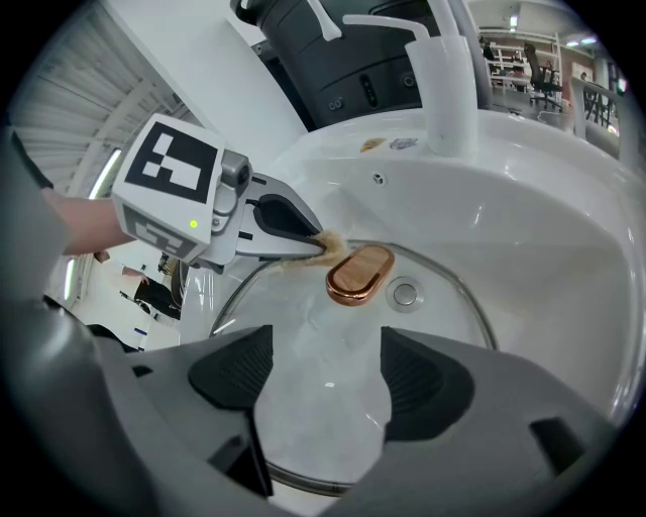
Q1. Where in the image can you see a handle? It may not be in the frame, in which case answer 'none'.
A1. <358, 272>

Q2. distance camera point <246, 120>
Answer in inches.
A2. 13.0

